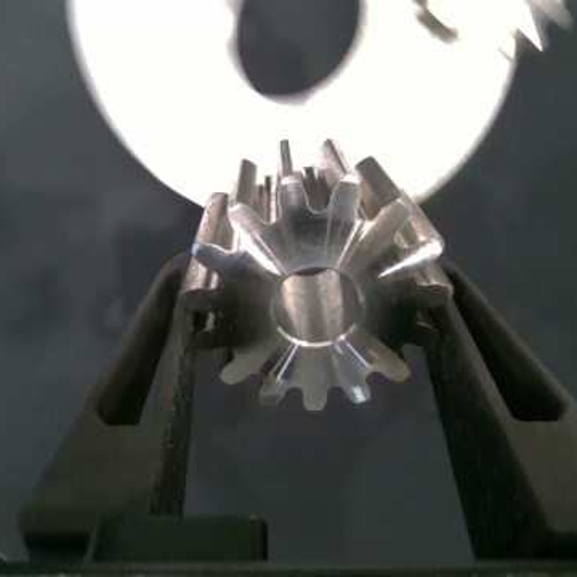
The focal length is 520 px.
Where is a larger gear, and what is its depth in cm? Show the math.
Position in the image: (284, 294)
Opposite edges: (262, 376), (374, 161)
Span in pixels = √((374 − 262)² + (376 − 161)²) = 242 px
Actual span ≈ 4.9 cm
Distance from the camera = focal length × actual span ÷ span in pixels = 520 × 4.9 ÷ 242 = 10.5 cm
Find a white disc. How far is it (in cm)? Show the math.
Position in the image: (404, 104)
Opposite edges: (96, 102), (499, 102)
Span in pixels = 499 − 96 = 403 px
Actual span ≈ 13.7 cm
Distance from the camera = focal length × actual span ÷ span in pixels = 520 × 13.7 ÷ 403 = 17.7 cm
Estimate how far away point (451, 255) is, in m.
0.200
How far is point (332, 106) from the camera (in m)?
0.176
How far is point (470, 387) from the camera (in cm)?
8.7
